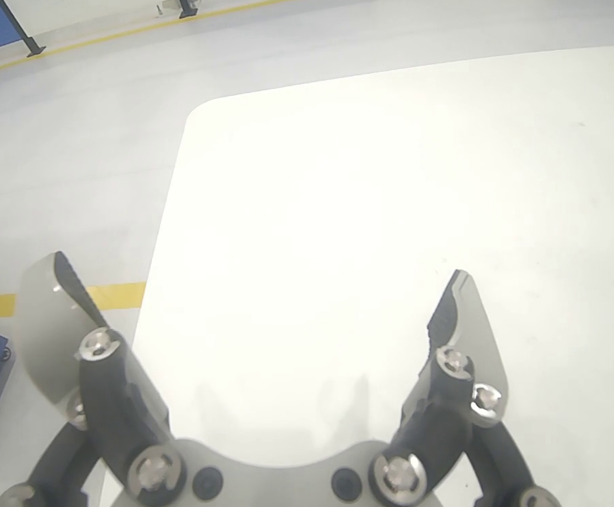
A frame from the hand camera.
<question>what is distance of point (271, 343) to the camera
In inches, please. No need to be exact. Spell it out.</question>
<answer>eleven inches</answer>
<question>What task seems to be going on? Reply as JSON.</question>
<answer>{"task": "none clear", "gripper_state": "open and holding nothing"}</answer>
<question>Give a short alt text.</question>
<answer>Open robot gripper above a bare surface</answer>
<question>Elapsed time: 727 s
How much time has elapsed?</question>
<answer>The elapsed time is 727 s.</answer>
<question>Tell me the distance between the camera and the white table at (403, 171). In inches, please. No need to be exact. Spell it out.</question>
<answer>fifteen inches</answer>
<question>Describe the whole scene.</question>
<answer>An open two-fingered gripper in grey and black reaches over a plain white tabletop with a rounded corner. Nothing is lying on the table. Beyond it is a pale grey floor marked with yellow lines, with some dark posts at the top left.</answer>
